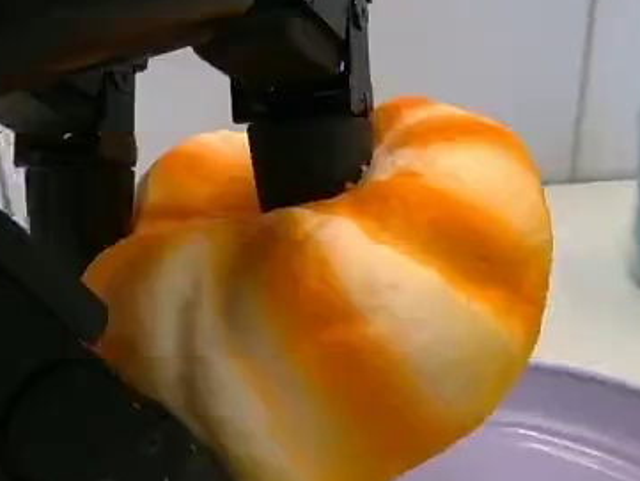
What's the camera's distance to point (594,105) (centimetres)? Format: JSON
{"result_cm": 51.0}

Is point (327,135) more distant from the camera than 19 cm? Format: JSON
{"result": false}

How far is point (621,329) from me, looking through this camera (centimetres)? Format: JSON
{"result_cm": 36.4}

